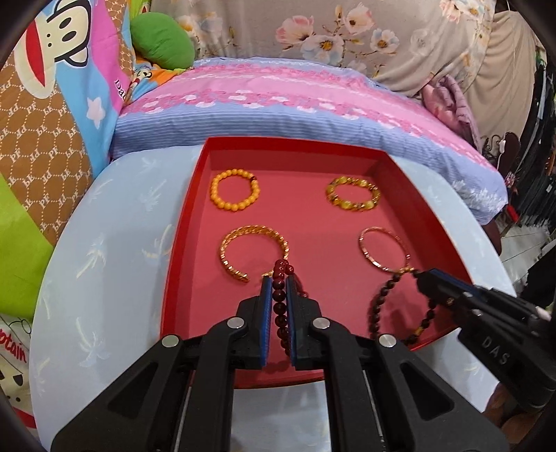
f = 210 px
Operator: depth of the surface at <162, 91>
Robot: It's 414 mm away.
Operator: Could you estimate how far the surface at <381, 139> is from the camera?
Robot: 376 mm from the camera.
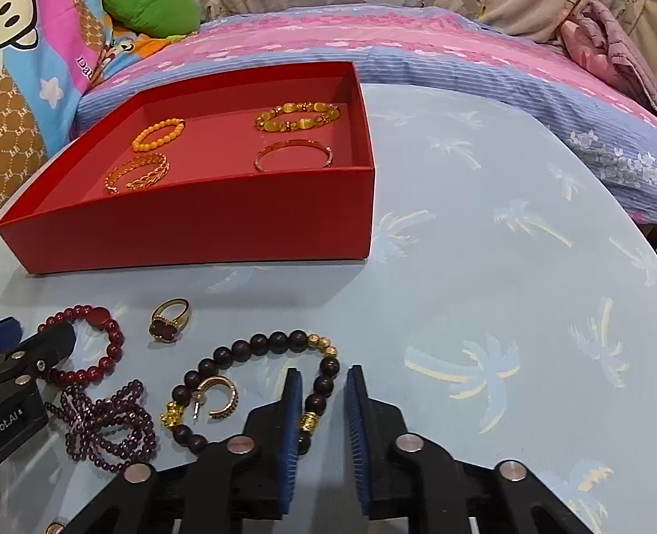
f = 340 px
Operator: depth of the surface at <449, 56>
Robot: It's 418 mm away.
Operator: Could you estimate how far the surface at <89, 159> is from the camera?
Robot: 239 mm from the camera.
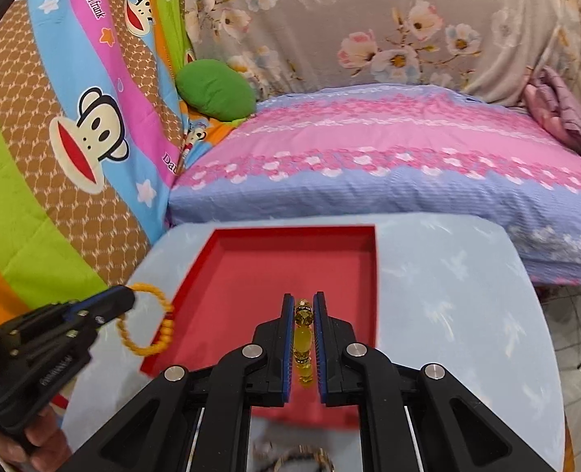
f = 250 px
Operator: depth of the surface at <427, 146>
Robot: It's 485 mm away.
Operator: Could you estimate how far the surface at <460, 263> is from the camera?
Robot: 282 mm from the camera.
